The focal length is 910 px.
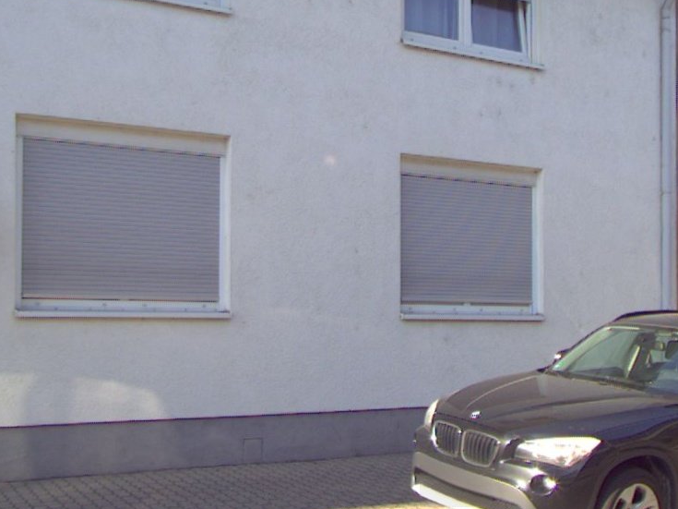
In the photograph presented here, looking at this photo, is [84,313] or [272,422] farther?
[272,422]

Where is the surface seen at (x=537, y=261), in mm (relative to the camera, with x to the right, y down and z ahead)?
(2236, 92, 10475)

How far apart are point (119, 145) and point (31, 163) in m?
0.79

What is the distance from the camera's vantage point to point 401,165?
966 centimetres

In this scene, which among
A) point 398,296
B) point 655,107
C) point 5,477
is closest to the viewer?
point 5,477

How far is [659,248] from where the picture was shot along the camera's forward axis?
37.4ft

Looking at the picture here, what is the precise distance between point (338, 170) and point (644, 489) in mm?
4412

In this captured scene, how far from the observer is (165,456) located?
26.2 feet

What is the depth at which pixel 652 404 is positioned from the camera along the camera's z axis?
633cm

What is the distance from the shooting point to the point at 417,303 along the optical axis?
9.65 m

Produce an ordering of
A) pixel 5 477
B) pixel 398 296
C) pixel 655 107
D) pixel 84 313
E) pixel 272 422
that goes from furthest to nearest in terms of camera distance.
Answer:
1. pixel 655 107
2. pixel 398 296
3. pixel 272 422
4. pixel 84 313
5. pixel 5 477

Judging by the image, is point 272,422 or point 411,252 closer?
point 272,422

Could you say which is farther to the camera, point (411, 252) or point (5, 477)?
point (411, 252)

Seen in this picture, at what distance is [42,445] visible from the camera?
7.50m

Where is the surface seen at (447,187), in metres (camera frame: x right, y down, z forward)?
(1.17, -0.69, 9.96)

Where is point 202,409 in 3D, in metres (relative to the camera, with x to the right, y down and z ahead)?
(-1.26, 1.37, 8.22)

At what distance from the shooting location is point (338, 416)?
899 centimetres

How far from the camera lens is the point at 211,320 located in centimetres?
846

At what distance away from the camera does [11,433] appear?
7.34 metres

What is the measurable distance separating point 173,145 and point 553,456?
4.42 m

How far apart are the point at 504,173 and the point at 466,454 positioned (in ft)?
15.7

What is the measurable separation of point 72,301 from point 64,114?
1.55m

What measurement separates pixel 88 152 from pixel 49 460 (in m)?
2.58
